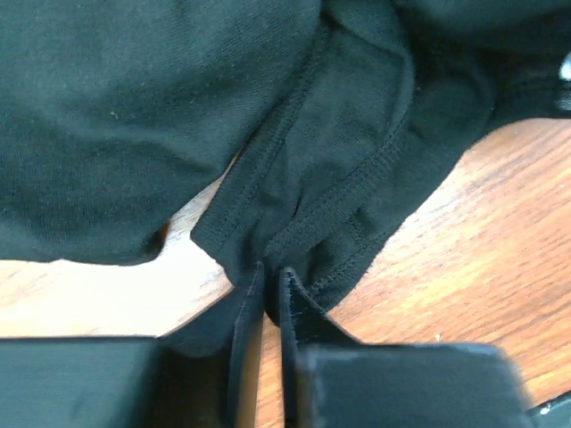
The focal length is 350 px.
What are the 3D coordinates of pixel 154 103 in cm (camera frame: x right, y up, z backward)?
(-4.6, 3.8, -11.8)

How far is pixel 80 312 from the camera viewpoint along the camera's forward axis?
16.2 centimetres

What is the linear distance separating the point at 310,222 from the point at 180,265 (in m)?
0.064

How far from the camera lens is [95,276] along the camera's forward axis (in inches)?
6.21

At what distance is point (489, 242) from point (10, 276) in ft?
0.724

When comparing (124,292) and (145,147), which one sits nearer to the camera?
(145,147)

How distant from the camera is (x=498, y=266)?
16.4 cm

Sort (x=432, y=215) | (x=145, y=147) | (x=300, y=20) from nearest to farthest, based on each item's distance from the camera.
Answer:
1. (x=300, y=20)
2. (x=145, y=147)
3. (x=432, y=215)

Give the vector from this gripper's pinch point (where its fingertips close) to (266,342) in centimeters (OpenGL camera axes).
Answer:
(-0.4, -3.7, -2.1)

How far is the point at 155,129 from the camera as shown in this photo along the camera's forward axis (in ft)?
0.416

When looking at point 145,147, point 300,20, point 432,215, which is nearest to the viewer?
point 300,20

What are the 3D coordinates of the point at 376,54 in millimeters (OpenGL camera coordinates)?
(31, 59, -126)

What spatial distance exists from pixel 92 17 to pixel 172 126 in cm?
4.0

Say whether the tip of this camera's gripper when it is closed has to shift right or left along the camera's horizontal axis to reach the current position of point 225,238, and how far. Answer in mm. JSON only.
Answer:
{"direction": "left", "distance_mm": 19}

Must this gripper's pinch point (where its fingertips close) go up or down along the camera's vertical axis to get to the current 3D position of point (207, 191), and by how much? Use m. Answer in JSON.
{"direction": "up", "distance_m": 0.035}

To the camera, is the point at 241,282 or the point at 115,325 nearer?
the point at 241,282

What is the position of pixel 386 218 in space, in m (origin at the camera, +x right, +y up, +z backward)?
(0.039, 0.000, -0.142)

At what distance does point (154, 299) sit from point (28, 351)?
0.136m

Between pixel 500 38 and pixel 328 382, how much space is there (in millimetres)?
130

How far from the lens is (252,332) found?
11.5cm

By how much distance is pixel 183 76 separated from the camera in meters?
0.109

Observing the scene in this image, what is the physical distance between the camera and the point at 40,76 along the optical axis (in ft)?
0.390

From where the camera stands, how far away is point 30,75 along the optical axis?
120 millimetres

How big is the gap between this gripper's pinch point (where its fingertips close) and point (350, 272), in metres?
0.033

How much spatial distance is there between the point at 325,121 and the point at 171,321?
0.116m

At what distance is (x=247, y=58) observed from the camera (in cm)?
10.9

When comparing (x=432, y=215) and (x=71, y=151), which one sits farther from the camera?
(x=432, y=215)
